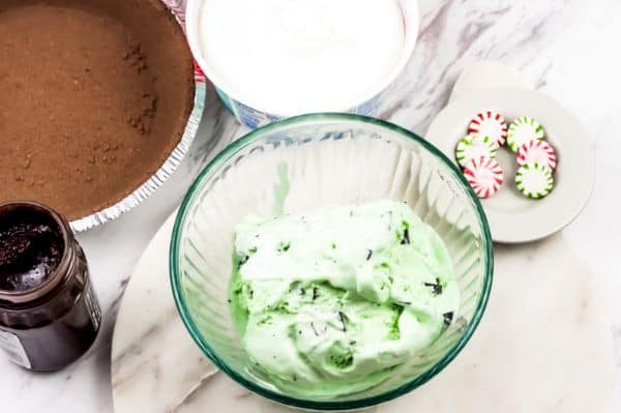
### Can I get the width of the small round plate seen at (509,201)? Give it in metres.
0.101 m

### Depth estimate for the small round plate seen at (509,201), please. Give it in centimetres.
98.2 cm

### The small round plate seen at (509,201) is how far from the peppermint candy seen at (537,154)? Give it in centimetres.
3.4 cm

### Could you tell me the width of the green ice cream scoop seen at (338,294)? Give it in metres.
0.122 m

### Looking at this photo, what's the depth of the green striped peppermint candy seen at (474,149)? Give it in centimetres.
98.4 cm

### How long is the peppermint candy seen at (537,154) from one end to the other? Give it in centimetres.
2.4 cm

